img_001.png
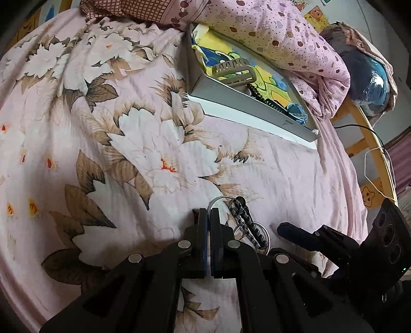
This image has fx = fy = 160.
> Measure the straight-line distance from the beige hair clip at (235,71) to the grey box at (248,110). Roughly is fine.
63 mm.
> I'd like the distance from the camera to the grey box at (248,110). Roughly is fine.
215 mm.
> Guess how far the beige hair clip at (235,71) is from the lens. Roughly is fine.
177 mm.
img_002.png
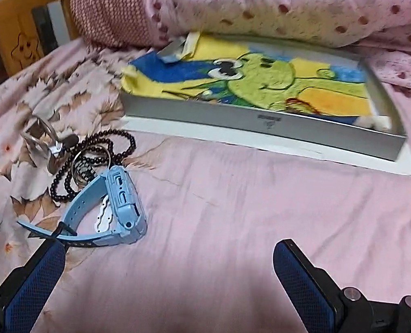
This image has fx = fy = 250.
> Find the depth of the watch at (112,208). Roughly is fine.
159 mm.
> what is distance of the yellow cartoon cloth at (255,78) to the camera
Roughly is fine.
359 mm.
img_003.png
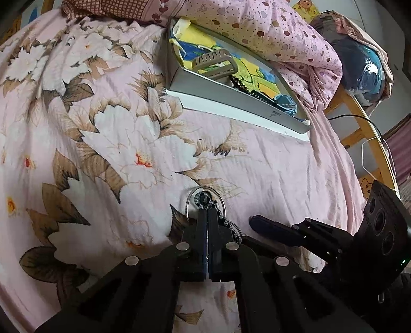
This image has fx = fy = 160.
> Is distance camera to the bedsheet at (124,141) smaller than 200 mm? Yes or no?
Yes.
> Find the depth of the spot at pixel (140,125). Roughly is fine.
133 mm.
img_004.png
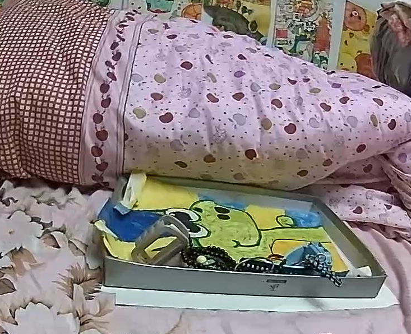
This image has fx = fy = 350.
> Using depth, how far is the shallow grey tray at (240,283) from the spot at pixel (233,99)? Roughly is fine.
295 mm.
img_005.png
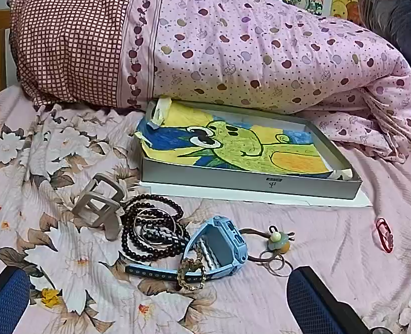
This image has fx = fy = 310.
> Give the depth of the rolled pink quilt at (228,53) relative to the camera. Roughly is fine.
538 mm.
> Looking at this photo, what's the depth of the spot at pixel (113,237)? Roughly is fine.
296 mm.
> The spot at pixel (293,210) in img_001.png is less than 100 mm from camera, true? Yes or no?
No.
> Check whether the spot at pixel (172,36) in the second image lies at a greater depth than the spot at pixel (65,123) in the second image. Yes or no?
Yes.
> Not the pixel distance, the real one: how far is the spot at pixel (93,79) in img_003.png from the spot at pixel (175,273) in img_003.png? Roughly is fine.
181 mm.
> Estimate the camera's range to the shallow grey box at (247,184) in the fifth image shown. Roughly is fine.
422 mm.
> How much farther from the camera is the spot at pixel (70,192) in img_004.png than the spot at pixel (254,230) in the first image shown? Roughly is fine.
402 mm.
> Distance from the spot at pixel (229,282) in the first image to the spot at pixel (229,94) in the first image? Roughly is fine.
204 mm.
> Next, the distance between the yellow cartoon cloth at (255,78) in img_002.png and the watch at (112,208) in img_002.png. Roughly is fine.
292 mm.
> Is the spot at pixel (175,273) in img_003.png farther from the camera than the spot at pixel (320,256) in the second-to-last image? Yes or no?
No.
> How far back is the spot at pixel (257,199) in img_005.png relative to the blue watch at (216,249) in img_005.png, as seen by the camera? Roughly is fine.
127 mm.
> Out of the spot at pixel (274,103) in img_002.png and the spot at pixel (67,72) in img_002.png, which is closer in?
The spot at pixel (274,103) in img_002.png.
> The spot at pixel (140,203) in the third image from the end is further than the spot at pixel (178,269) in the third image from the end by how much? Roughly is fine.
38 mm.
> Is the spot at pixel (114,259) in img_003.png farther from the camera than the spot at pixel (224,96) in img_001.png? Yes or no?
No.
